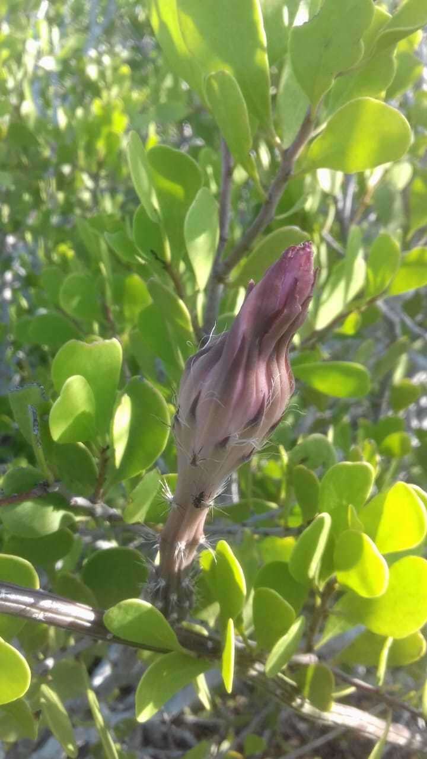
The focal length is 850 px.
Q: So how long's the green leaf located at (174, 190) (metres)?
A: 0.028 m.
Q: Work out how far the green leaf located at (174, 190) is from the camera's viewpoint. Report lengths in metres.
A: 0.207 m.
